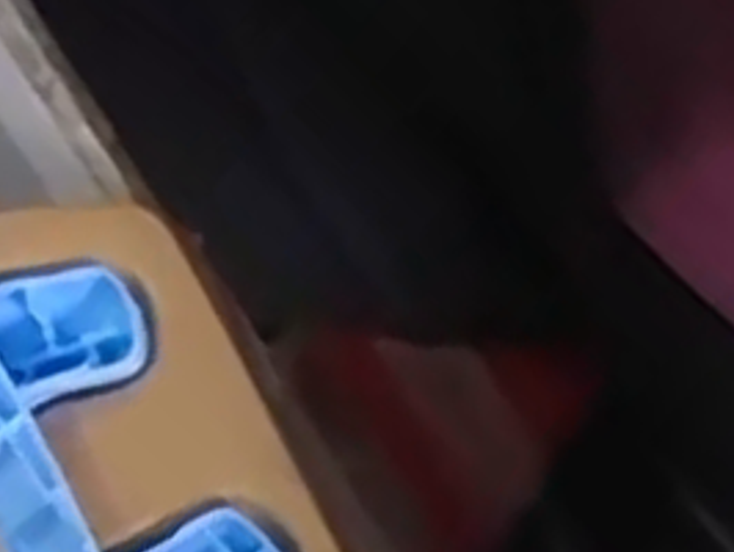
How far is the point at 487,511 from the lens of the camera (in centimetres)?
92.0

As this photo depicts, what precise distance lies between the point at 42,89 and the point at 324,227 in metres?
0.20

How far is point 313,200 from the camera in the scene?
57.3 centimetres

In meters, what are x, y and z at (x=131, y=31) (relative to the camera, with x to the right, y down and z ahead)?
(-0.076, -0.079, 0.575)

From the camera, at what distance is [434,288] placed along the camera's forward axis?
56.8 cm

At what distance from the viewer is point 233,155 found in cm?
57.5

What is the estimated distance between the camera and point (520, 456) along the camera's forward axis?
94.1 centimetres

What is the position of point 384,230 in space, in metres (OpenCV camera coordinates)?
(0.006, -0.015, 0.571)

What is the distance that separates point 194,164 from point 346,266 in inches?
2.34

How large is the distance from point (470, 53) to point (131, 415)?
0.29m

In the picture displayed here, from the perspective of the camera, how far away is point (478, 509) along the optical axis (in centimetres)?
92.1

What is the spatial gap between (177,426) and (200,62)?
27.8cm

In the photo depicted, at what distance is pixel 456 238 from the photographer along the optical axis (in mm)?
570

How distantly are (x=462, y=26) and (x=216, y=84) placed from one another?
8.3 cm

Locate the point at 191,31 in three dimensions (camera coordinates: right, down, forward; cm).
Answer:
(-5.7, -8.0, 57.8)

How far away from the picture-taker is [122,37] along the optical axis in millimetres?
575

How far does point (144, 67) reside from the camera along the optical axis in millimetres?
574
